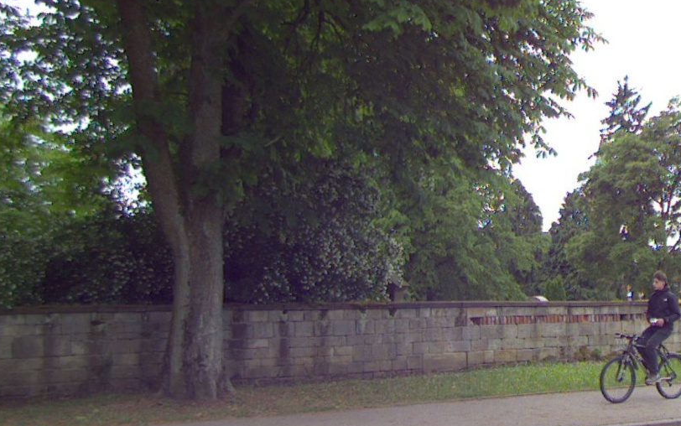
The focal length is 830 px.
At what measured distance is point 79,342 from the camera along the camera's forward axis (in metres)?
13.6

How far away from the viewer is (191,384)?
12.0m

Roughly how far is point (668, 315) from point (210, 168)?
7.05 meters

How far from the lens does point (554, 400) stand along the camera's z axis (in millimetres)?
11327

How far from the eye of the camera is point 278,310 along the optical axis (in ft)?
48.1

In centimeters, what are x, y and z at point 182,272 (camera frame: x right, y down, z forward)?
(-219, 83, 1238)

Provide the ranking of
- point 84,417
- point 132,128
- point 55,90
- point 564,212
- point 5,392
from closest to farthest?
point 84,417, point 132,128, point 5,392, point 55,90, point 564,212

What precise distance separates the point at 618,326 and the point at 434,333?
482cm

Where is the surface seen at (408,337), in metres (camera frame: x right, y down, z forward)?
(1.27, 2.24, 15.43)

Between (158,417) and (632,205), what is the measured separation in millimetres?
52894

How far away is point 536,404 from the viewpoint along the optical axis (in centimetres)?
1089

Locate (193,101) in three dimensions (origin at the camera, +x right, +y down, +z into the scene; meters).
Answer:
(-2.06, -1.54, 12.74)

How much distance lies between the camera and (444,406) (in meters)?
11.0

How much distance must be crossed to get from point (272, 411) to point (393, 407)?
1.57 meters

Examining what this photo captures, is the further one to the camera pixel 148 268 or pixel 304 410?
pixel 148 268

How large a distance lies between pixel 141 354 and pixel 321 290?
3.35 meters

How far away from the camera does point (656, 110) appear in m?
52.4

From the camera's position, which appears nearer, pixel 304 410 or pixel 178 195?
pixel 304 410

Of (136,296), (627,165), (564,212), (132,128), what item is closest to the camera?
(132,128)

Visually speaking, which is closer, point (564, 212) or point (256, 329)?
point (256, 329)

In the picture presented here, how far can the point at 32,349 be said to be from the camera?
13338mm

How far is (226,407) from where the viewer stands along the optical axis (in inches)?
439

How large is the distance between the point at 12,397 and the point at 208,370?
2792mm
